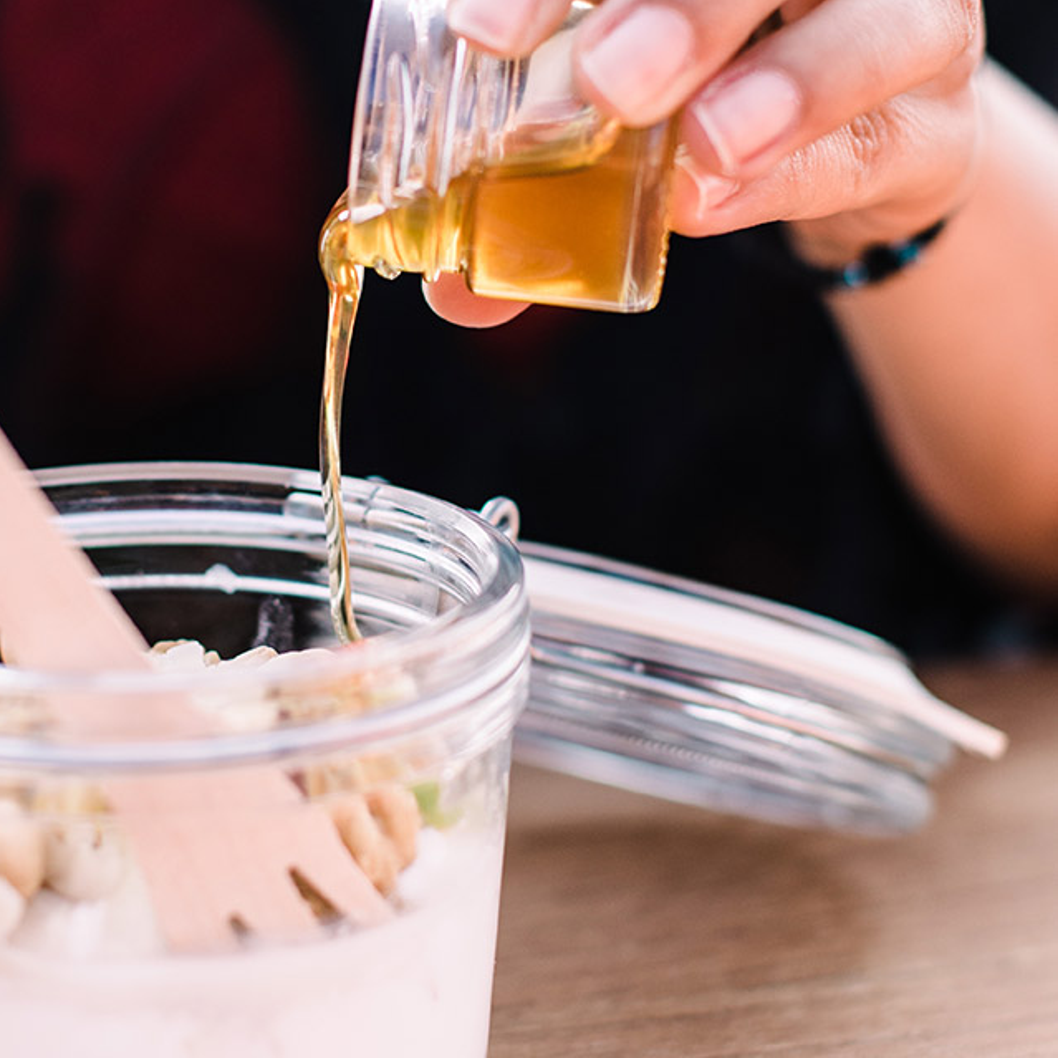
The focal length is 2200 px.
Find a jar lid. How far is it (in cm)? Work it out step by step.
Pixel: (727, 699)
Opposite edges: (532, 643), (995, 755)
Span in pixels = √((995 - 532)² + (755 - 643)²) = 476 px
Physical span ≈ 7.3 cm
Distance = focal length × physical span / span in pixels = 2200 × 7.3 / 476 = 33.7 cm
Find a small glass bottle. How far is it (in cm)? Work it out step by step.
Pixel: (499, 164)
Opposite edges: (363, 72), (661, 280)
Span in pixels = √((661 - 363)² + (280 - 72)²) = 363 px
Physical span ≈ 4.4 cm
Distance = focal length × physical span / span in pixels = 2200 × 4.4 / 363 = 26.7 cm
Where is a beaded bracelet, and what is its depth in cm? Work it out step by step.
Pixel: (866, 262)
Opposite edges: (800, 278), (946, 226)
Span in pixels = √((946 - 800)² + (278 - 226)²) = 155 px
Physical span ≈ 3.0 cm
Distance = focal length × physical span / span in pixels = 2200 × 3.0 / 155 = 42.6 cm
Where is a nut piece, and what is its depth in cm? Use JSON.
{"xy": [2, 845], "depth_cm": 23.3}
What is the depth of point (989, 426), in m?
0.513
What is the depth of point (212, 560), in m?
0.311
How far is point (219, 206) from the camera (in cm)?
58.6
